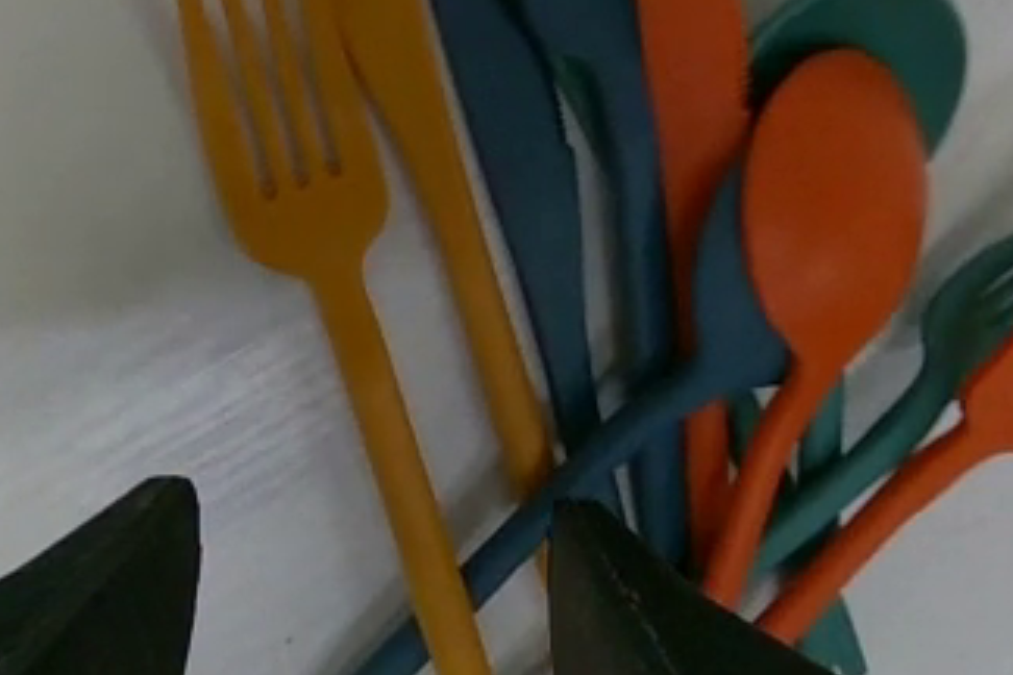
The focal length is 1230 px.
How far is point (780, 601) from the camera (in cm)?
21.1
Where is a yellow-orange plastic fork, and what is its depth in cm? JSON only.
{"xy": [301, 207], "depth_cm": 17.2}
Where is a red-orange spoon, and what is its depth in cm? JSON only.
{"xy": [830, 207], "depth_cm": 17.0}
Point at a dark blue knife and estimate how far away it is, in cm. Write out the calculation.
Pixel: (511, 145)
Edge pixels: (488, 194), (575, 168)
Size in pixels = sqrt((575 - 488)^2 + (194 - 168)^2) = 91 px
Real size: about 1.3 cm
Distance from the camera = focal length * real size / size in pixels = 1230 * 1.3 / 91 = 17.6 cm
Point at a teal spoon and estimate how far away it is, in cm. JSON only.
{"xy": [911, 14], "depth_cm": 17.8}
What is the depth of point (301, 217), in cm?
17.2
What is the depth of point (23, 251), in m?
0.17
